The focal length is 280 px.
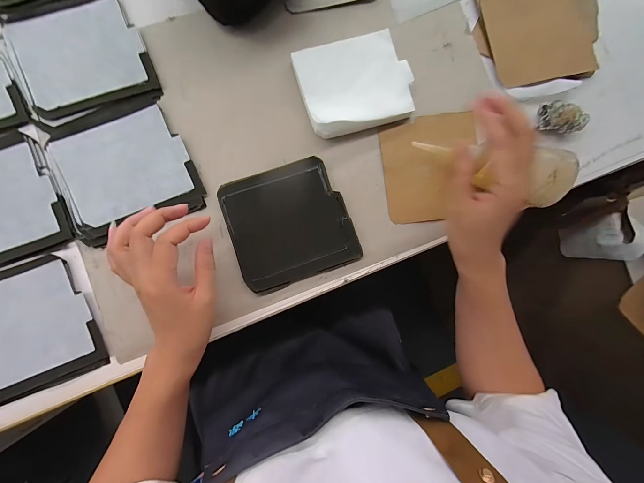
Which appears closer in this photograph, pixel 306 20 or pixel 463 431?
pixel 463 431

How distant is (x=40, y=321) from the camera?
0.302 metres

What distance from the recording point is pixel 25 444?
0.567 meters

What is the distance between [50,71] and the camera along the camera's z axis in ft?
1.038

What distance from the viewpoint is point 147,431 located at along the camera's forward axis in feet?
0.908

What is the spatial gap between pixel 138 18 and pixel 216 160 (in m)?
0.192

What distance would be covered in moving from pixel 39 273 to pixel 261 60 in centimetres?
35.1

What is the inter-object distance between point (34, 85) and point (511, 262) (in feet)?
2.590

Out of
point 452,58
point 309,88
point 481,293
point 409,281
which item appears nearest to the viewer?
point 481,293

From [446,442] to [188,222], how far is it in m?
0.295

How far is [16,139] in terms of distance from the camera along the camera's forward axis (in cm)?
31.2

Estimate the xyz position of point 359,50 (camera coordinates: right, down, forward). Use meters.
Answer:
(0.045, -0.231, 0.339)

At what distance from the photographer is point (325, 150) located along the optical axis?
0.346m

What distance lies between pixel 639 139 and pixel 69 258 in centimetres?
73.1

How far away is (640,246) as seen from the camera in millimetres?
375

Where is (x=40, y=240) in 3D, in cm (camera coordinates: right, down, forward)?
(-30.9, -0.1, 30.6)

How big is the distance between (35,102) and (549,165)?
22.74 inches

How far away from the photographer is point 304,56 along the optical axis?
13.15 inches

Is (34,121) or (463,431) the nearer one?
(463,431)

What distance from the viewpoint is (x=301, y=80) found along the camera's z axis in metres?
0.331

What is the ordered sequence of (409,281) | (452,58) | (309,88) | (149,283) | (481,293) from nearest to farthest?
(149,283), (481,293), (309,88), (452,58), (409,281)

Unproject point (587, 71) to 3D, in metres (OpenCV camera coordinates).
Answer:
(0.344, -0.222, 0.363)

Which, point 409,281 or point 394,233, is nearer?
point 394,233
